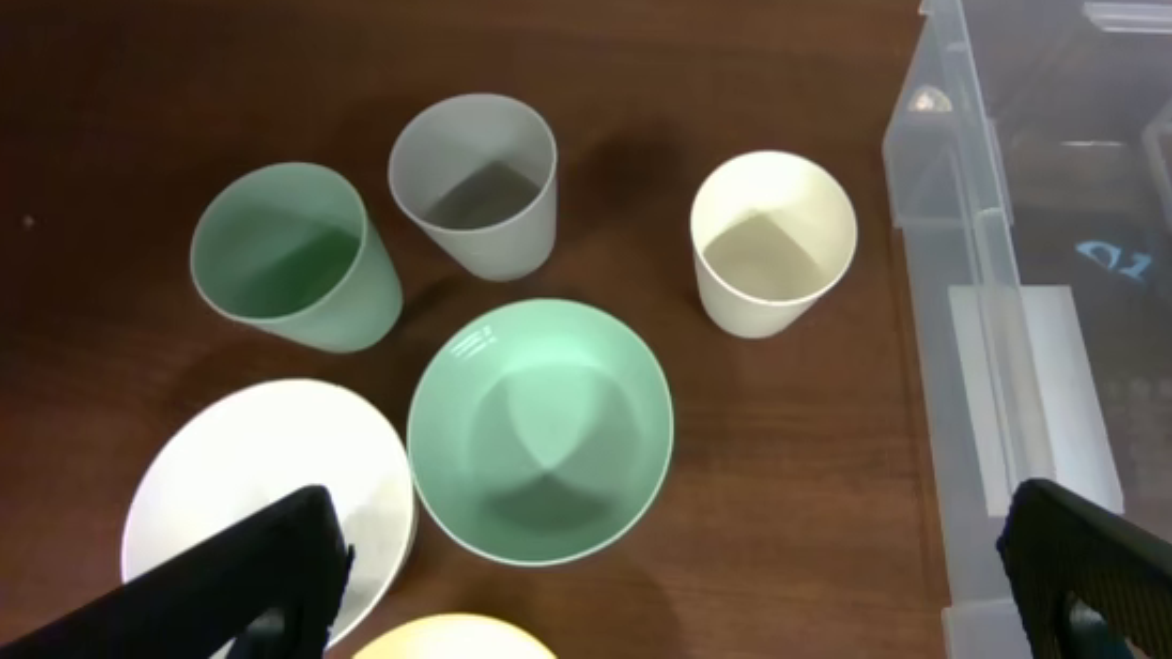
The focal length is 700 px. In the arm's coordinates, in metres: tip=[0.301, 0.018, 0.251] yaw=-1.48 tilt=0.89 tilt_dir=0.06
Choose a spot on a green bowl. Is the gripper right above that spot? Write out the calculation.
Green bowl: at (542, 428)
Going straight down, the gripper lands at: (662, 573)
Error right in the image: about -0.063 m
Error up in the image: about 0.069 m
Image right, in the arm's axes = (cos(yaw), sin(yaw)) = (cos(-1.48), sin(-1.48)) = (0.091, -0.996)
Image up, in the arm's axes = (-sin(yaw), cos(yaw)) = (0.996, 0.091)
Move = error right * image right + error up * image up = -0.063 * (0.091, -0.996) + 0.069 * (0.996, 0.091) = (0.063, 0.069) m
Goal = tip + move = (0.301, 0.018) + (0.063, 0.069) = (0.364, 0.087) m
Distance to move = sqrt(0.063^2 + 0.069^2) = 0.093 m
Lined up (within 0.02 m)? 0.093 >= 0.02, so no
